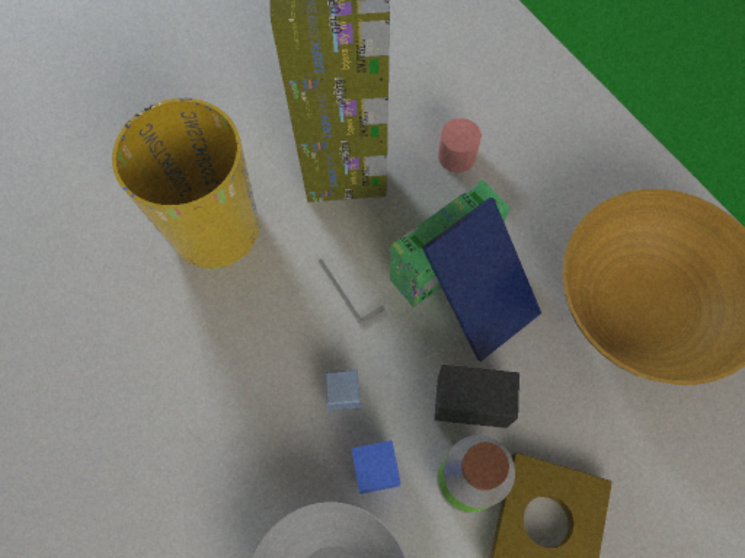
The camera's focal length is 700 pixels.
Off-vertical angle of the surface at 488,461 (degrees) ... 90
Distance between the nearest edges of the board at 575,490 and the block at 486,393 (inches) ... 0.8
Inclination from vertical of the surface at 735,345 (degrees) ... 30
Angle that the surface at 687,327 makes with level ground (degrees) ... 11
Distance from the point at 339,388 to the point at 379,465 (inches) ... 2.7
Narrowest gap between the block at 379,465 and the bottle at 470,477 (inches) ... 1.2
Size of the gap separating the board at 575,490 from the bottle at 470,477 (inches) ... 0.2
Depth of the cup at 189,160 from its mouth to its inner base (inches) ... 5.0
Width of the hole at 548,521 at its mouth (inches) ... 1.5
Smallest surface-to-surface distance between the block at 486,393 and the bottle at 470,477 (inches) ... 0.8
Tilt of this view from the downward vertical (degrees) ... 21
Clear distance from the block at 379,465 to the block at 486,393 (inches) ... 1.6
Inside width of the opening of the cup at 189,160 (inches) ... 3.5
